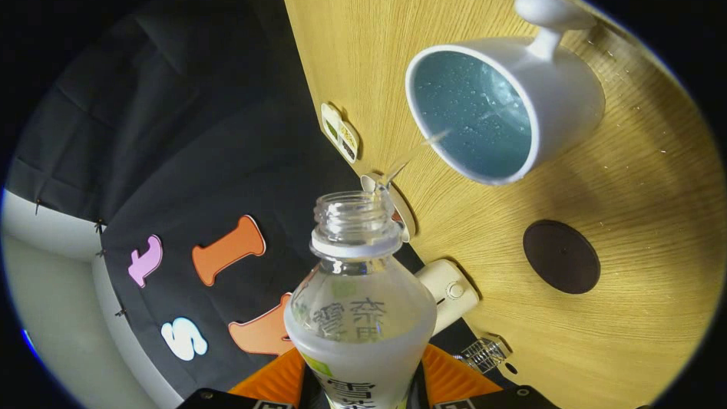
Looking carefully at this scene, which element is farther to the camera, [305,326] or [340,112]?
[340,112]

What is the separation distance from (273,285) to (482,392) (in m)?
0.77

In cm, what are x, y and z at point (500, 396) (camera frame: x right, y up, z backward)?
(5.1, -7.8, -5.4)

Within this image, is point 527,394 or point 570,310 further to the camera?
point 570,310

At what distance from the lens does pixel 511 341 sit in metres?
0.43

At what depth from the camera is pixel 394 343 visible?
7.2cm

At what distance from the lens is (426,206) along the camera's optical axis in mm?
465

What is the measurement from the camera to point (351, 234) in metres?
0.08

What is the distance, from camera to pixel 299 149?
2.931ft

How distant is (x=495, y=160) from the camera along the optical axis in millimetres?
128

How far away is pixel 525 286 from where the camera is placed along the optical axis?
0.29 m

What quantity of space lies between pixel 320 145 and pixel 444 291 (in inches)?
27.93

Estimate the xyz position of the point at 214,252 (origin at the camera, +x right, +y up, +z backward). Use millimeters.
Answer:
(-543, -180, -787)

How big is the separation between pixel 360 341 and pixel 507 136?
15.6 centimetres

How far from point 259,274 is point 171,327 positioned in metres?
0.56

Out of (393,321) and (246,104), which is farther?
(246,104)

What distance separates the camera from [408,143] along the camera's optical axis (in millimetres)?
381
